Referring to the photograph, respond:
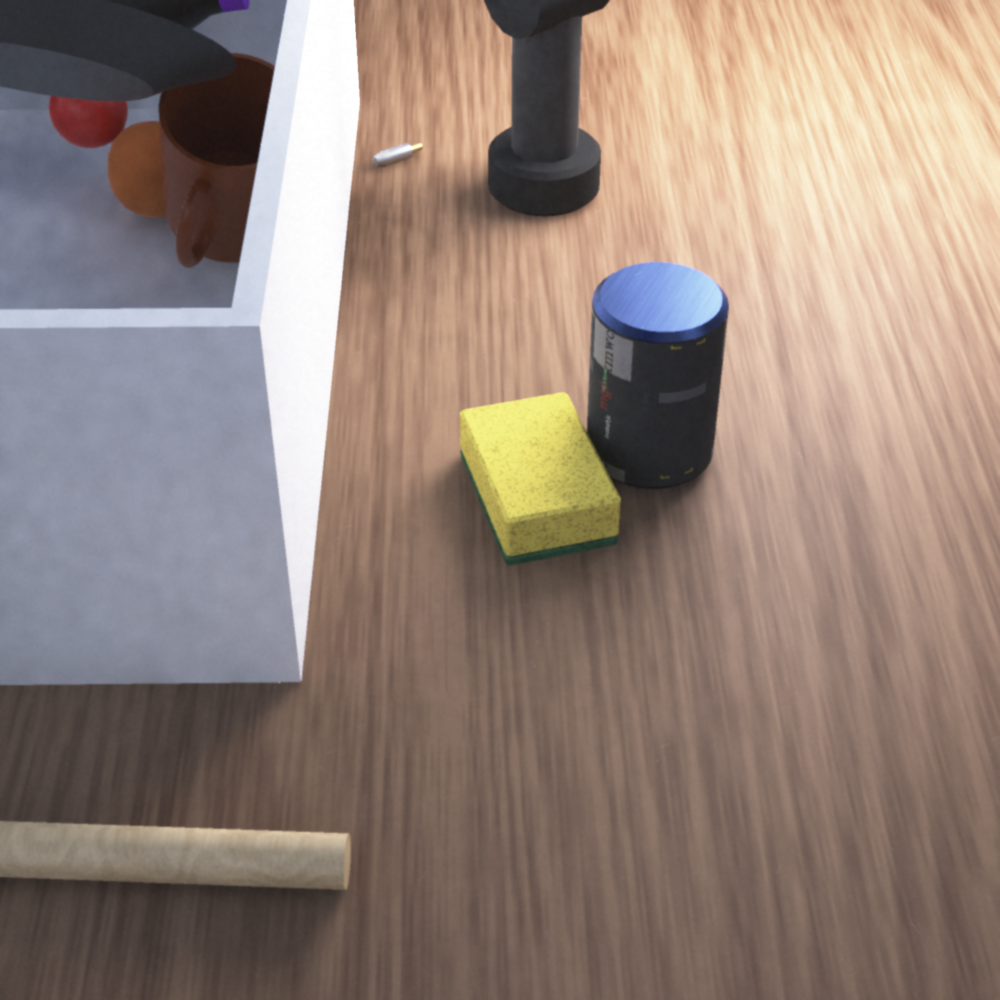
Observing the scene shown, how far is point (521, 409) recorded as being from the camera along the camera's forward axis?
38.16 inches

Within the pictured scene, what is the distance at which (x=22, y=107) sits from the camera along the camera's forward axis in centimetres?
129.2

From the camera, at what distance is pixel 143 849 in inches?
29.59

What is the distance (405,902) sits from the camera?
75.9cm

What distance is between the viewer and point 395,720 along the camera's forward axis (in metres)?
0.840

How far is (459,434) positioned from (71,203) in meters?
0.374

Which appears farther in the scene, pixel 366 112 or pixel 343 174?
pixel 366 112

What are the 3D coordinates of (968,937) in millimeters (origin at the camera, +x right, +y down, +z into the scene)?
(205, 192, 746)

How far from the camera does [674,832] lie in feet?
2.586

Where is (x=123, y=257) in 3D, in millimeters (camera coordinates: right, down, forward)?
(-253, -163, 1142)

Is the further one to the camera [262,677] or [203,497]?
[262,677]

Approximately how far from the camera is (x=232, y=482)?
2.526ft

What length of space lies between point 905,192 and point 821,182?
0.195 ft

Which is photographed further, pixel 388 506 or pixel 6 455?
pixel 388 506

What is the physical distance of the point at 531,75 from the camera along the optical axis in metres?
1.131

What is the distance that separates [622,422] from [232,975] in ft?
1.217

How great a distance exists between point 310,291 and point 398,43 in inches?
20.68
